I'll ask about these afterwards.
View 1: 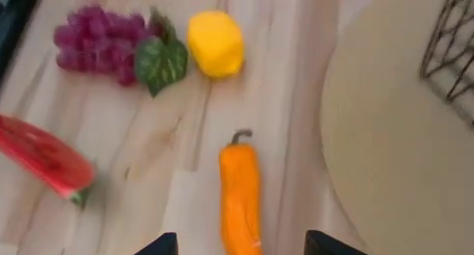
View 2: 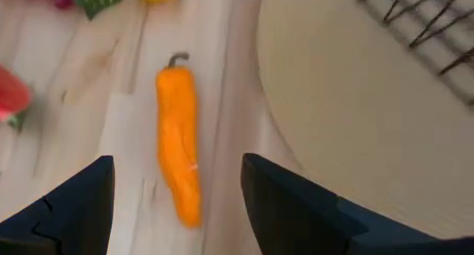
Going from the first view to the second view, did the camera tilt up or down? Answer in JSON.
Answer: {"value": "down"}
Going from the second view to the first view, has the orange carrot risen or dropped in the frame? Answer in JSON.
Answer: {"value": "dropped"}
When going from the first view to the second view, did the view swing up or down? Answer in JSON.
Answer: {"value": "down"}
